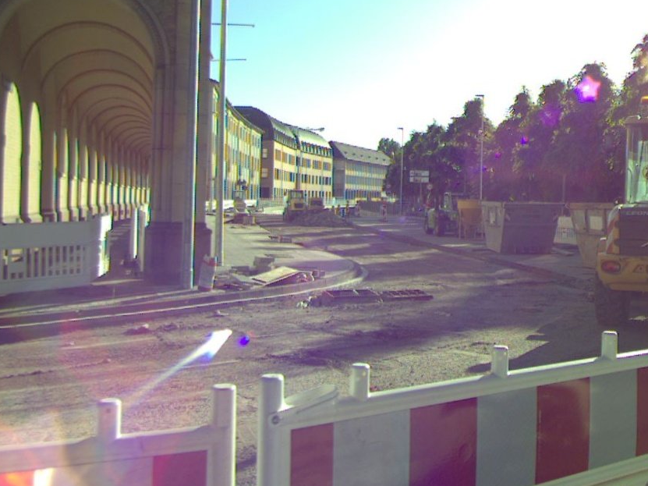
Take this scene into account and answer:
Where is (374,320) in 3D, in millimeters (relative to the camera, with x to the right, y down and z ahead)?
(690, 964, 10120)

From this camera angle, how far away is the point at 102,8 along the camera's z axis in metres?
15.6

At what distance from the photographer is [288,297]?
1294 cm

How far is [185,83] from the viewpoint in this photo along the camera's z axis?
12.2m

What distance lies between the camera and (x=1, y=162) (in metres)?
14.4

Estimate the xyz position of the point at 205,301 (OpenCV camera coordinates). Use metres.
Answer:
(-1.66, 0.80, 11.63)

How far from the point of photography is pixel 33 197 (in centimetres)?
1887

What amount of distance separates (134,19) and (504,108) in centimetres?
5284

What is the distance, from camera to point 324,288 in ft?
43.4

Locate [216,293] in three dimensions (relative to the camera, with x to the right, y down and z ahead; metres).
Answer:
(-1.55, 0.72, 11.97)

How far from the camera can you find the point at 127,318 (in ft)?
34.4

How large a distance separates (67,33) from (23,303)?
9.58m

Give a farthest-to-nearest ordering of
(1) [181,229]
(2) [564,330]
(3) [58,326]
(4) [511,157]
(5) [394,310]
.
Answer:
(4) [511,157] → (1) [181,229] → (5) [394,310] → (3) [58,326] → (2) [564,330]

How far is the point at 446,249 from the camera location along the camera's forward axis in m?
24.4

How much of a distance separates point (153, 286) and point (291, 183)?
165ft

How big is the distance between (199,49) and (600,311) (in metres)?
7.51

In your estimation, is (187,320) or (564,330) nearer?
(564,330)

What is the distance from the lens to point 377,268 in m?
17.8

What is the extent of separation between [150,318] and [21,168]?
25.4 feet

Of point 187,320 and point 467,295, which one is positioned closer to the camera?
point 187,320

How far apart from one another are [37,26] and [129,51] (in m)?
3.33

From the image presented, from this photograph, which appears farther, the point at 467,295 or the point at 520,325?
the point at 467,295

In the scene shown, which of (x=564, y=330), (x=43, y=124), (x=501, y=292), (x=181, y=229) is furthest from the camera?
(x=43, y=124)
